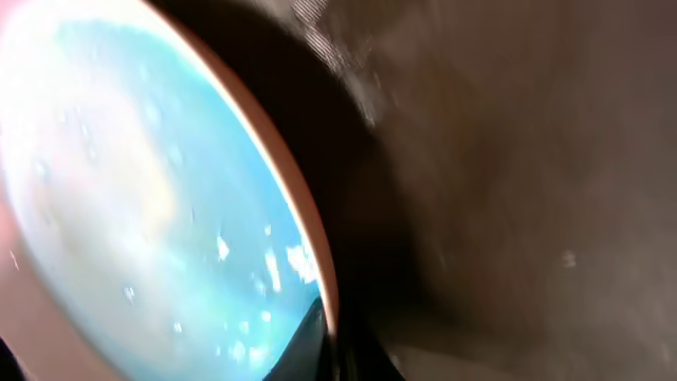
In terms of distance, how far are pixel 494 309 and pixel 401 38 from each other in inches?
2.49

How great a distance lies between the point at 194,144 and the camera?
9.0 cm

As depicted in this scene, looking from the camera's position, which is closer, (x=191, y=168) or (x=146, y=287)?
(x=191, y=168)

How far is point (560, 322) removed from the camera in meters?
0.07

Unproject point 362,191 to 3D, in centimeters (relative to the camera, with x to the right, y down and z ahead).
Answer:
(0.6, 0.0, 8.3)

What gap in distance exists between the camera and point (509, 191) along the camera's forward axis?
2.73 inches

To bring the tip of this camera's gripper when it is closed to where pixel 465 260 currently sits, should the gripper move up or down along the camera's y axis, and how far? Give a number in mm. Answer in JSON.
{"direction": "up", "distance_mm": 19}

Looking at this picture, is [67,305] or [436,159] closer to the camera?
[436,159]

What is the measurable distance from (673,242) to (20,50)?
0.18 meters

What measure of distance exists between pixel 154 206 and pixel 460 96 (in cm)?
9.2

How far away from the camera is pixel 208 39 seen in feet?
0.28

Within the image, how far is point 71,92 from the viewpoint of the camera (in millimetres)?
104

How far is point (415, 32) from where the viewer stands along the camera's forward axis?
0.221 ft

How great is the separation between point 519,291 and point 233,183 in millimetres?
73

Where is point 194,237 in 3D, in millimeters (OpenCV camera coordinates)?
(-42, 14, 103)

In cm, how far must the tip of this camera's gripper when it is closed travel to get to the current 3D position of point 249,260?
2.8

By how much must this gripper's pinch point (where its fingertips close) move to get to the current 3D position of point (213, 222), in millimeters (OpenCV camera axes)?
(-34, -25, 2)

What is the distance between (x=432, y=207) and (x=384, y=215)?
0.45 inches

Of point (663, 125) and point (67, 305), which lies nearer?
point (663, 125)

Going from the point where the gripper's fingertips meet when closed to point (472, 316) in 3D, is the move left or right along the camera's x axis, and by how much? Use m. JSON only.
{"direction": "right", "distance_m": 0.033}

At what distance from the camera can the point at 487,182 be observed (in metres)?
0.07

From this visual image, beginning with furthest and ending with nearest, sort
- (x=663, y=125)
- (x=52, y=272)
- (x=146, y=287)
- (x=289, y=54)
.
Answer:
(x=52, y=272)
(x=146, y=287)
(x=289, y=54)
(x=663, y=125)

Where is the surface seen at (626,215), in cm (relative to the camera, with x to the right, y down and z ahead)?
(5.4, 0.5, 6.3)

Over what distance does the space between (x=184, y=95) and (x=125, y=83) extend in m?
0.02

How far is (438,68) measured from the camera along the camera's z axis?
6.8cm

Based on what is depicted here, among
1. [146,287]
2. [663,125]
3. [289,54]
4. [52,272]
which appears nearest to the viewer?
[663,125]

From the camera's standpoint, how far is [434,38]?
0.07 metres
